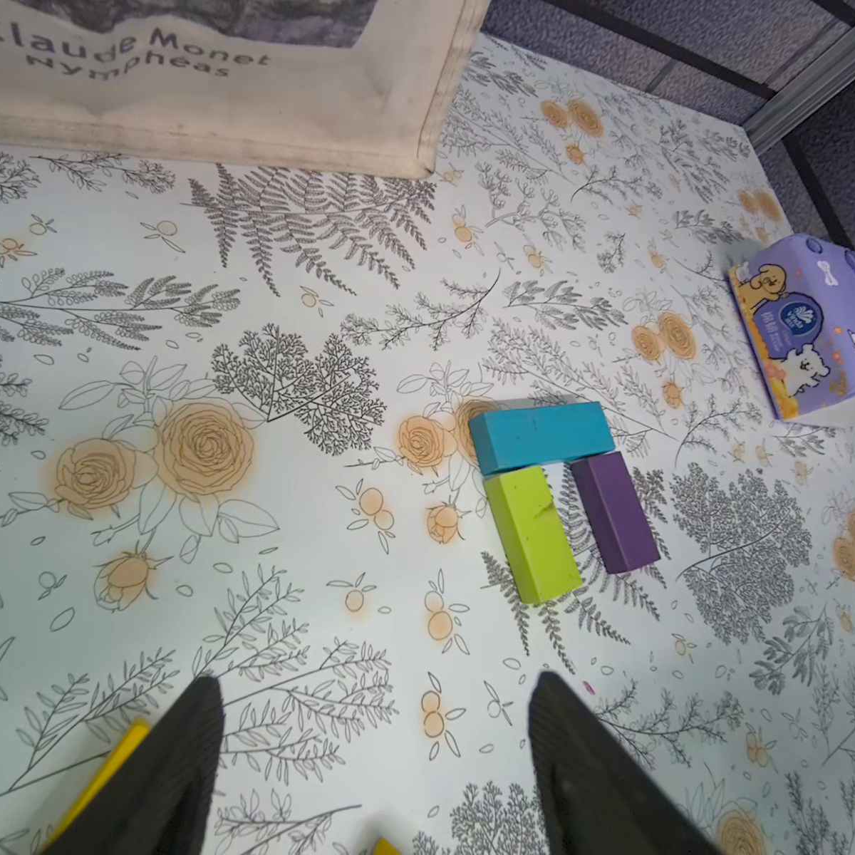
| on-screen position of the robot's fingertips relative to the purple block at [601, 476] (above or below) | below |
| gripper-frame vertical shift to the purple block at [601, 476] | down by 2.3 inches |
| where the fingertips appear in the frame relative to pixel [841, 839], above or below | above |
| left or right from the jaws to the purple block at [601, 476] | right |
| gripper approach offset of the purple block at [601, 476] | 6.6 inches |
